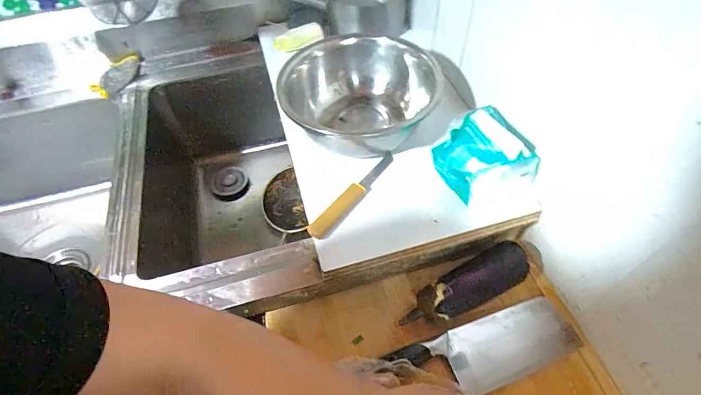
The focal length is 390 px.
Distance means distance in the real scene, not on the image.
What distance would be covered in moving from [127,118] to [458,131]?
2.264 ft

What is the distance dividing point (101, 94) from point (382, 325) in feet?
2.314

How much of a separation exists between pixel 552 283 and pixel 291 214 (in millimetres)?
539

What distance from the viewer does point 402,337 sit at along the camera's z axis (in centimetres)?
50.0

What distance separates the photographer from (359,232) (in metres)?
0.502

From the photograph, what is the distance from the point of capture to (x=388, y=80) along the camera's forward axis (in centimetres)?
61.1

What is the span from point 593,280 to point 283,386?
428mm

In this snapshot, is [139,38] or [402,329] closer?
[402,329]

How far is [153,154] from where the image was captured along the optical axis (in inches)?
35.18

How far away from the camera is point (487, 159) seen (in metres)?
0.493

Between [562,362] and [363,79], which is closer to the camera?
[562,362]

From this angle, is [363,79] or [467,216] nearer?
[467,216]

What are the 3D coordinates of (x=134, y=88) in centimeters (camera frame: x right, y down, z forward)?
(-43.8, -22.1, 78.8)

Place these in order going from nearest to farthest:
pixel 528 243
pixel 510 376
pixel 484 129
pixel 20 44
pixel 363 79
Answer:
pixel 510 376, pixel 484 129, pixel 528 243, pixel 363 79, pixel 20 44

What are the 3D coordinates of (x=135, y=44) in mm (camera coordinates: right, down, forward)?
(-450, -320, 812)

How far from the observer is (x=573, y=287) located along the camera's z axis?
0.512 m

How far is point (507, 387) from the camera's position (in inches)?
18.11

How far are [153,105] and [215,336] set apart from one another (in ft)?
2.350

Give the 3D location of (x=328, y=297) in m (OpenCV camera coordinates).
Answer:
(-0.031, 0.141, 0.547)

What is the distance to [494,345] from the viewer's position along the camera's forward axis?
488 mm

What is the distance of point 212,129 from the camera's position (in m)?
0.902

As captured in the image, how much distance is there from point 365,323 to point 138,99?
647 millimetres

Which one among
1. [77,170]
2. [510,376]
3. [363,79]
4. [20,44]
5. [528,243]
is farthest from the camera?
[77,170]
